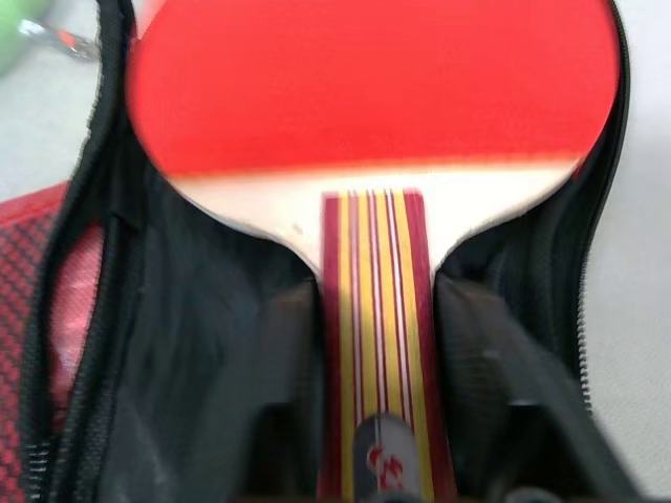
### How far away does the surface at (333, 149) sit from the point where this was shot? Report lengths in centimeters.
around 11.4cm

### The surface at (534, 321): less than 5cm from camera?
no

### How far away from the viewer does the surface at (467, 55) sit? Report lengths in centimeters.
around 12.1cm

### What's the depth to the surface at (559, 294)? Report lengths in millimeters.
around 114mm

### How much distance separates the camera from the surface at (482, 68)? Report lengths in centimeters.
around 12.0cm

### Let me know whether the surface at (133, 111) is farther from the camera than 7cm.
yes

